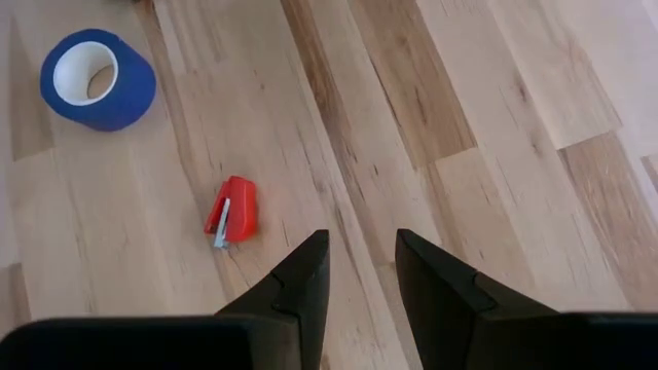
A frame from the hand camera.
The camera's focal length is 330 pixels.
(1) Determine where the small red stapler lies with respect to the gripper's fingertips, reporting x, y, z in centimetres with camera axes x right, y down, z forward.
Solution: [-7.2, 0.2, 9.0]
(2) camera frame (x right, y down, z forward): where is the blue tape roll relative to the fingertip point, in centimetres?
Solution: [-17.1, -10.8, 10.9]
